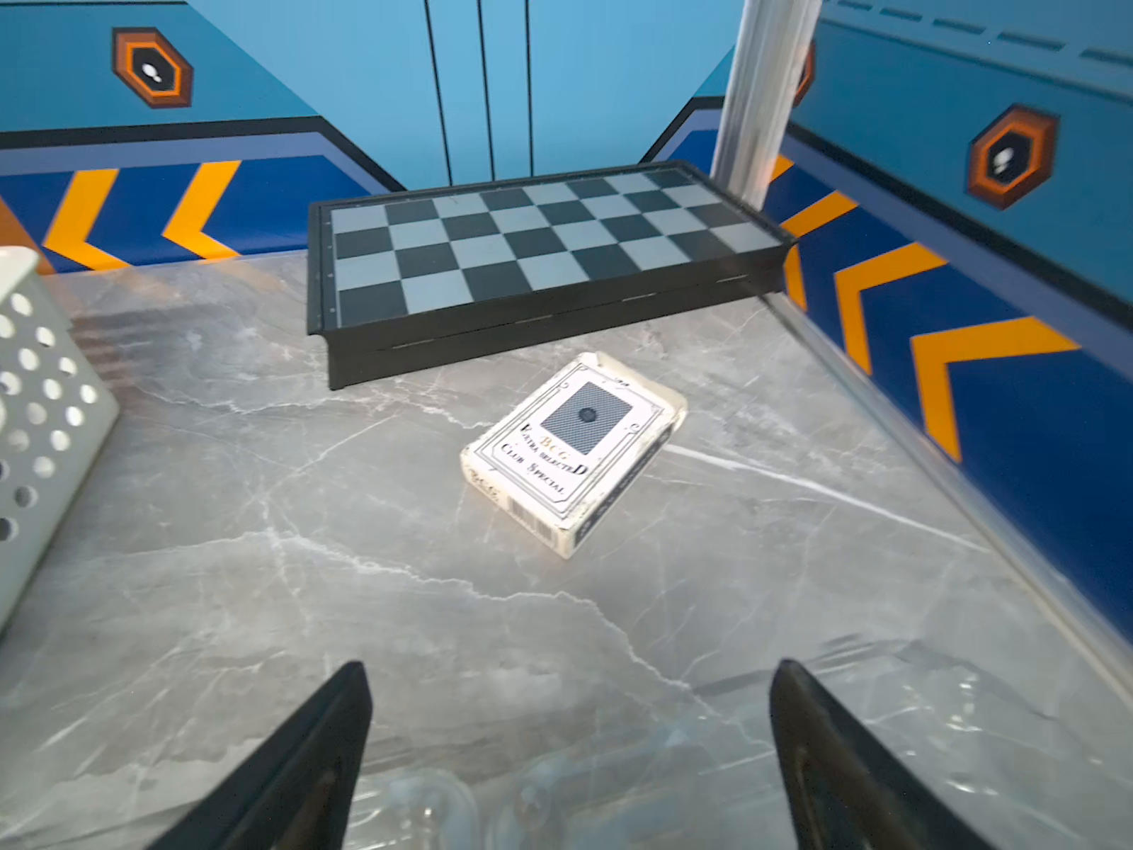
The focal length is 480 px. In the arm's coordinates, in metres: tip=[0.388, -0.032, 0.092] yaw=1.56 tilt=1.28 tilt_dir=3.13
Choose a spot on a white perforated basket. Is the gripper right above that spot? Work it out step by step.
White perforated basket: pixel (5, 533)
Where the gripper would land: (567, 787)
Offset right in the image ≈ -0.217 m
Offset up in the image ≈ 0.066 m
Image right, in the arm's axes = (cos(yaw), sin(yaw)) = (cos(1.56), sin(1.56)) = (0.011, 1.000)
Image up, in the arm's axes = (-sin(yaw), cos(yaw)) = (-1.000, 0.011)
Move = offset right × image right + offset up × image up = -0.217 × (0.011, 1.000) + 0.066 × (-1.000, 0.011) = (-0.068, -0.216) m
Target = tip + move = (0.388, -0.032) + (-0.068, -0.216) = (0.320, -0.248) m
Distance to move = √((-0.068)² + (-0.216)²) = 0.226 m
Lined up (within 0.02 m)? 0.226 ≥ 0.02, so no
